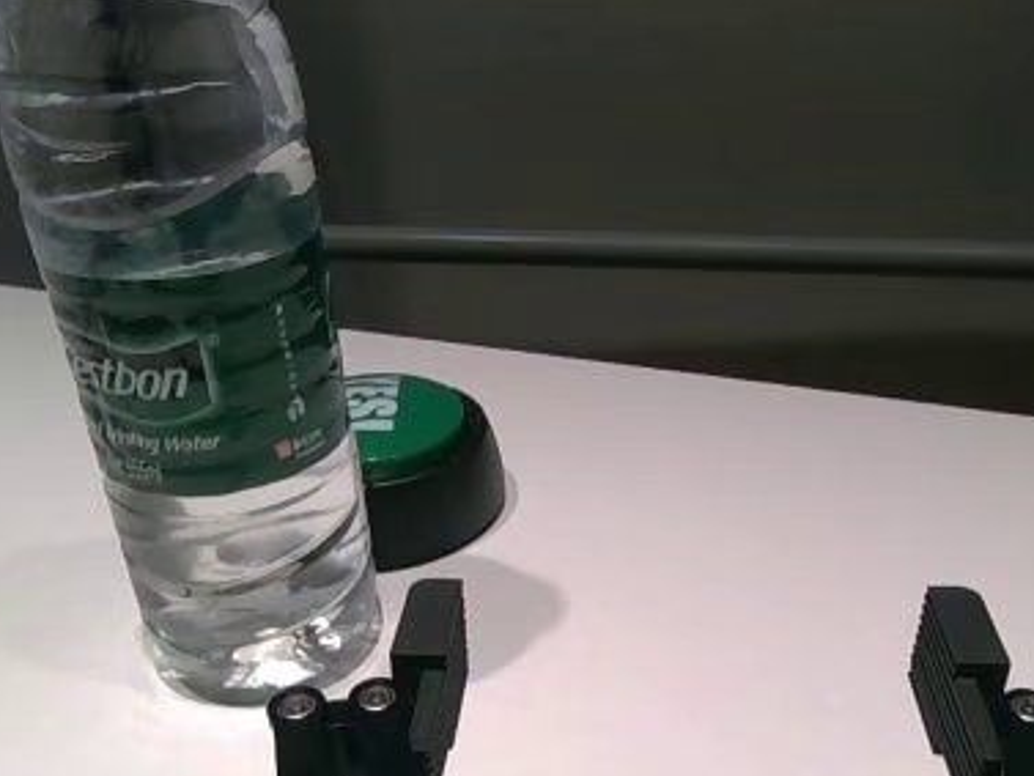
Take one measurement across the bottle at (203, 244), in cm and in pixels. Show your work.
Actual size ≈ 5.9 cm
Opposite edges: (43, 277), (322, 221)
Apparent size = √((322 − 43)² + (277 − 221)²) = 285 px
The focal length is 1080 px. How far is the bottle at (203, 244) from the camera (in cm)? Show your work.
Distance = focal length × actual size / apparent size = 1080 × 5.9 / 285 = 22.4 cm
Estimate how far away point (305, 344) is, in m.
0.25
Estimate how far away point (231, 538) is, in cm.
25.3
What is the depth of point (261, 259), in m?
0.23
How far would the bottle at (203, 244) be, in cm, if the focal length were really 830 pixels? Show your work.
Distance = focal length × actual size / apparent size = 830 × 5.9 / 285 = 17.2 cm
